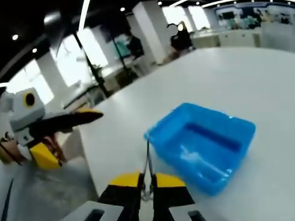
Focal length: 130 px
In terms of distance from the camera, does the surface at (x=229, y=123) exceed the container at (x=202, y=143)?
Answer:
No
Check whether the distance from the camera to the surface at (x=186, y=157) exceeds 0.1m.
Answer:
Yes
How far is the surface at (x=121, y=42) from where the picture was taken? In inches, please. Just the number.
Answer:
64.3
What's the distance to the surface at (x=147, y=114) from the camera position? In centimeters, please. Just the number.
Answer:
40.2
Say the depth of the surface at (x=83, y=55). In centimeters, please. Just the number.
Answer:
68.4
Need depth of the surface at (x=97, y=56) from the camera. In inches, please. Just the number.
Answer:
140.3
